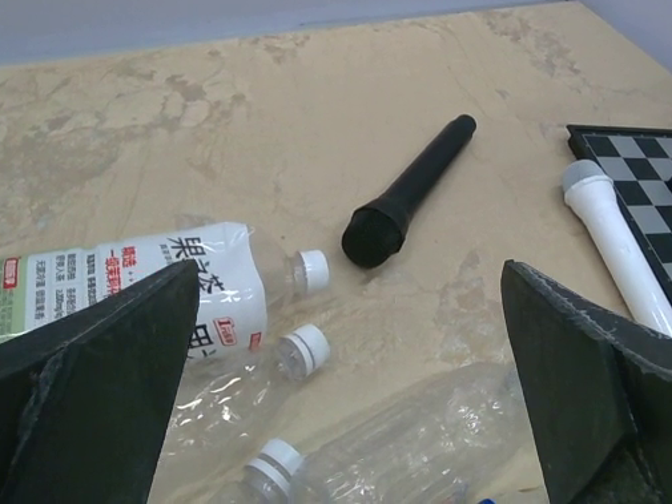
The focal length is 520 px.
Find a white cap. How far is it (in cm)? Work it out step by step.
Location: (302, 350)
Endpoints: (282, 363), (326, 339)
Span in pixels = √((326 - 282)² + (363 - 339)²) = 50 px
Physical span ≈ 3.3 cm
Distance from the camera = focal length × physical span / span in pixels = 520 × 3.3 / 50 = 34.3 cm
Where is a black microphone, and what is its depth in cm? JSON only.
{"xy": [375, 232], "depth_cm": 41.5}
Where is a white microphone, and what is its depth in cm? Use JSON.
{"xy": [588, 190], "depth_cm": 51.1}
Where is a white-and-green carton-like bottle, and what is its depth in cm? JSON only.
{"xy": [0, 298], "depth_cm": 27.9}
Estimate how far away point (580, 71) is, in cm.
74.6
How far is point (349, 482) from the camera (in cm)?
31.2
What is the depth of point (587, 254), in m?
0.51
